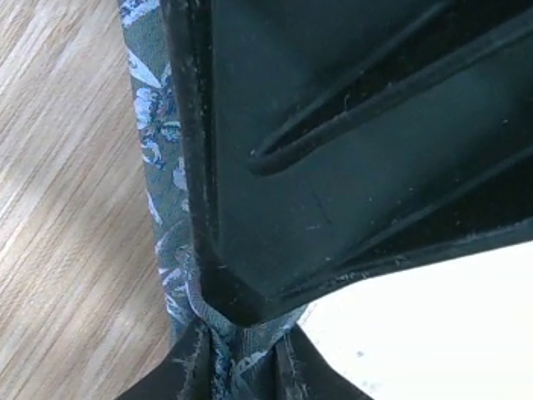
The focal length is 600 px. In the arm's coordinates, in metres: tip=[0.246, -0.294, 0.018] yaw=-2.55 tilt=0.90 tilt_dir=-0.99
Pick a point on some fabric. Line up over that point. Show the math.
Fabric: at (243, 376)
Spot straight below the gripper: (246, 331)
Gap right in the image ≈ 0.000 m
Gap up in the image ≈ -0.009 m
Image right, in the arm's axes = (cos(yaw), sin(yaw)) = (cos(-2.55), sin(-2.55)) = (-0.830, -0.558)
Image up, in the arm's axes = (-sin(yaw), cos(yaw)) = (0.558, -0.830)
Move = gap right × image right + gap up × image up = 0.000 × (-0.830, -0.558) + (-0.009) × (0.558, -0.830) = (-0.005, 0.007) m
Target = tip + move = (0.246, -0.294) + (-0.005, 0.007) = (0.241, -0.287) m
Distance to move = √((-0.005)² + 0.007²) = 0.009 m
Lined up before the move (within 0.02 m)? 0.009 < 0.02, so yes
